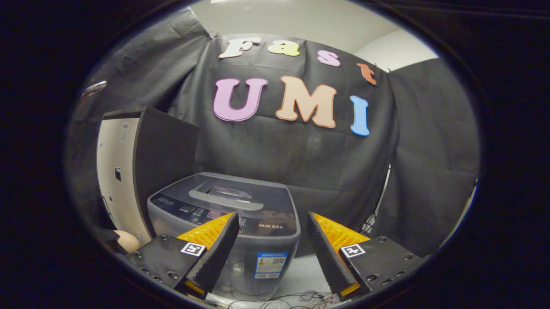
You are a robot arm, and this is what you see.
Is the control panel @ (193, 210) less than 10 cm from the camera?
no
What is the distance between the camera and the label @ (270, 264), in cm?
Somewhere near 22.2 cm.
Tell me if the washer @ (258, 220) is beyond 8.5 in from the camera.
yes
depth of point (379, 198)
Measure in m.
0.848 m or so.
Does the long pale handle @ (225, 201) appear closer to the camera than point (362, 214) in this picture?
yes
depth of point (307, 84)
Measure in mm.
Approximately 669 mm.
